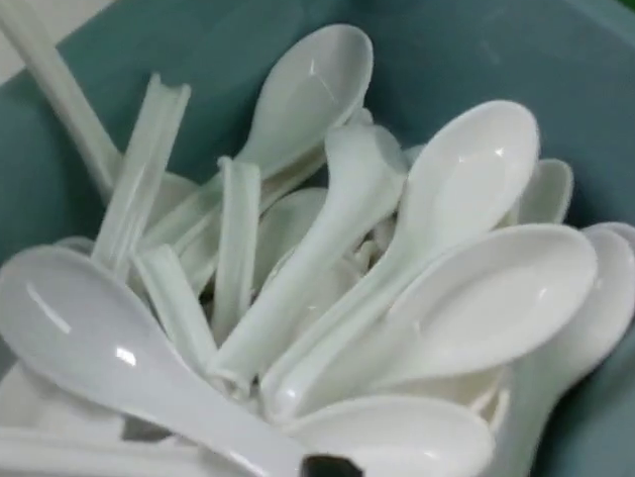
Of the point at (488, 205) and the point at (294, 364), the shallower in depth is the point at (294, 364).
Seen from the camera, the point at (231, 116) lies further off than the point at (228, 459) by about 11.7cm.
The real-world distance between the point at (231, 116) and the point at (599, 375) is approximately 15.8cm.
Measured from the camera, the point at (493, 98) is 34.6cm away.
